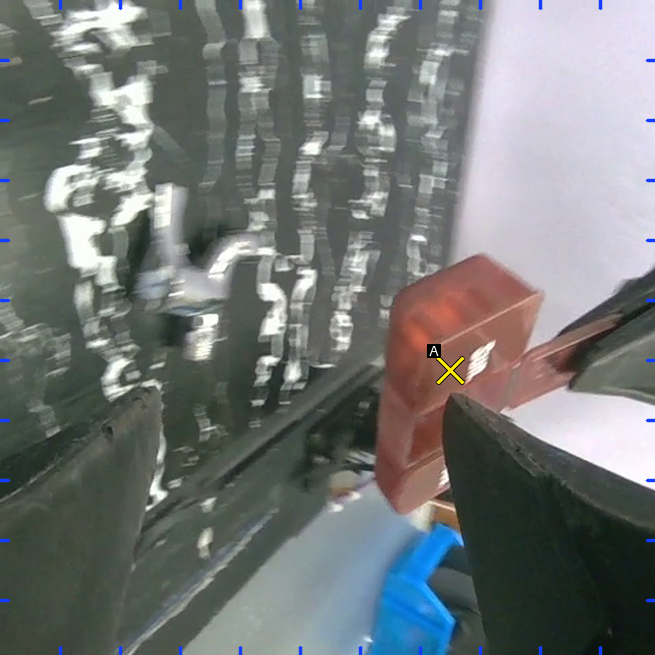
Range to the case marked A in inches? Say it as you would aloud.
six inches
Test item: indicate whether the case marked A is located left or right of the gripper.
right
